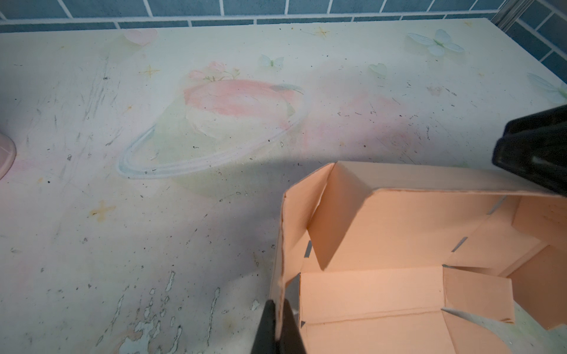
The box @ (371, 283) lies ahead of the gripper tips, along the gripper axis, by 67 mm.
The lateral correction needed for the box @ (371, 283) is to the right.
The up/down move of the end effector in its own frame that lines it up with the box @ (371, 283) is 70 mm down.
